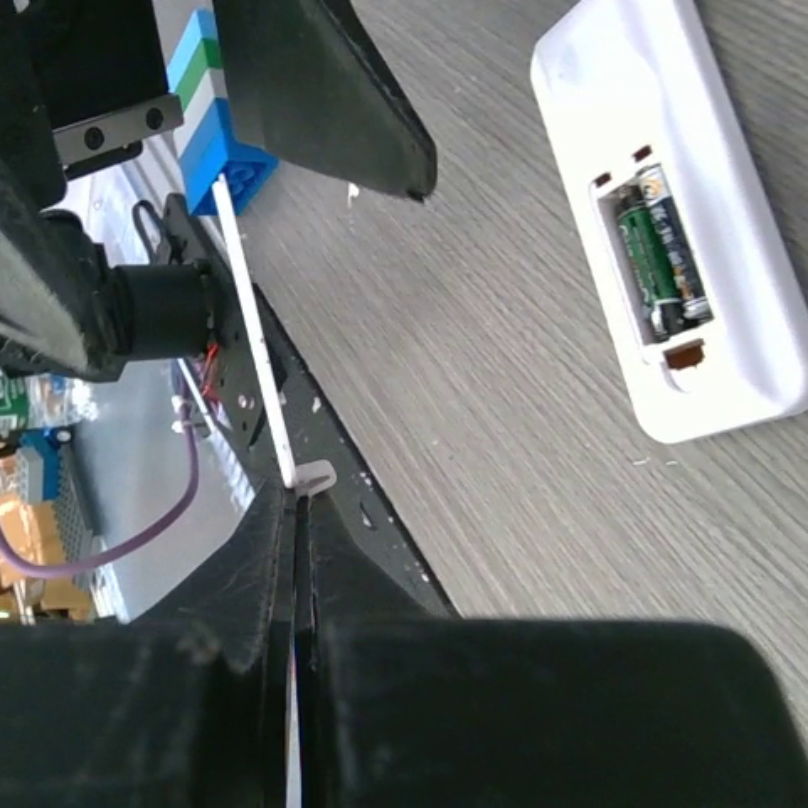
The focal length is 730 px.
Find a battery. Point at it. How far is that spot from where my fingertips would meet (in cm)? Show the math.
Where the fingertips would meet: pixel (298, 489), depth: about 14.9 cm
Battery: pixel (653, 180), depth: about 19.4 cm
Ahead = object depth - fingertip depth = 19.4 - 14.9 = 4.5 cm
Right of the fingertips: about 9.4 cm
Down from the fingertips: about -7.7 cm
Total distance = sqrt(ahead^2 + right^2 + down^2) = sqrt(4.5^2 + 9.4^2 + (-7.7)^2) = 13.0 cm
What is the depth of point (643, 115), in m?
0.195
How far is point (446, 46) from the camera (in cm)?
28.5
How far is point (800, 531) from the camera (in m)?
0.190
